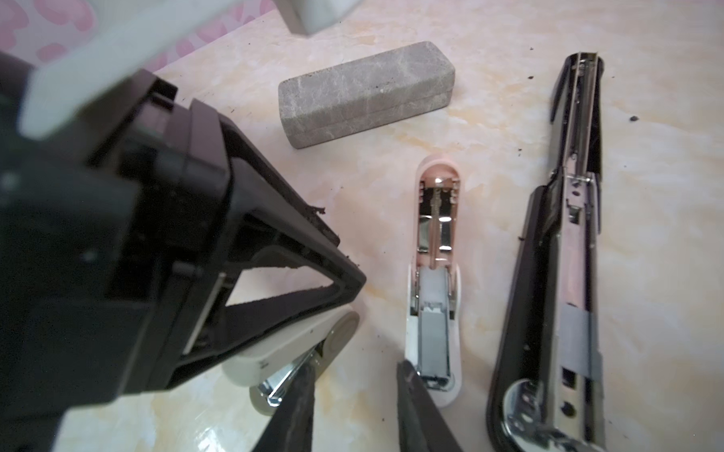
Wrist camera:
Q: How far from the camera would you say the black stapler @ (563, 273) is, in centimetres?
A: ~13.1 centimetres
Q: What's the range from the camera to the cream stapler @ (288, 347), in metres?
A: ~0.107 metres
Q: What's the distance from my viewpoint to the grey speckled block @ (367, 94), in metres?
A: ~0.233 metres
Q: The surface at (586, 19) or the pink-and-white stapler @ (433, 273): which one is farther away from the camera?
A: the surface at (586, 19)
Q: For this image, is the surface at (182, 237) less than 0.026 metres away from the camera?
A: no
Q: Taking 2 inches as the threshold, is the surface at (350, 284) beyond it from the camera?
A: yes
